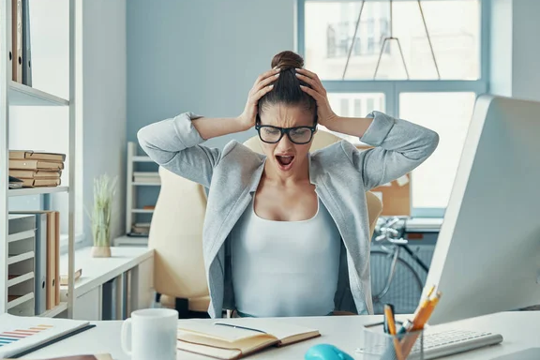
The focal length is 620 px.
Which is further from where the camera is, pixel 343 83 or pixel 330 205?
pixel 343 83

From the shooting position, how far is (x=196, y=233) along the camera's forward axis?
301 centimetres

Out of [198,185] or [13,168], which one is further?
[198,185]

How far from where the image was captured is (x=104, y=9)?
3990mm

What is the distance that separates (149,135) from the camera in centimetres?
177

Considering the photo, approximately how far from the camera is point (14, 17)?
1.71 meters

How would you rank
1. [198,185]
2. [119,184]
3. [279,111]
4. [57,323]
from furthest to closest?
[119,184]
[198,185]
[279,111]
[57,323]

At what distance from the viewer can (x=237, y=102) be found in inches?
176

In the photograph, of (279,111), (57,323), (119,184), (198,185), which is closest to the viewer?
(57,323)

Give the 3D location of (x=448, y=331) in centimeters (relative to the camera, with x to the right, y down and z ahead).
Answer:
(34, 28, 117)

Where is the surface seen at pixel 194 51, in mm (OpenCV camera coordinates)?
(-547, -935, 4526)

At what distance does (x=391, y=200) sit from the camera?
14.2 feet

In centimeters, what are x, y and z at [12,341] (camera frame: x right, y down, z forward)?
(-45, 29, 110)

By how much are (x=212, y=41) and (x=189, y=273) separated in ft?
6.90

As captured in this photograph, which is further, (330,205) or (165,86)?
(165,86)

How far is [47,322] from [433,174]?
399 cm

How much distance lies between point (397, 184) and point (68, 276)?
2.72m

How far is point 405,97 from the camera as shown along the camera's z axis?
487cm

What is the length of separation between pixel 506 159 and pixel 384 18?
4.29 metres

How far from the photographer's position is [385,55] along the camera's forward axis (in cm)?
484

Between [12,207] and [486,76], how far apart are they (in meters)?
3.59

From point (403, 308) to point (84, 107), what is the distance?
277 cm

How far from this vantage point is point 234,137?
4.47 metres
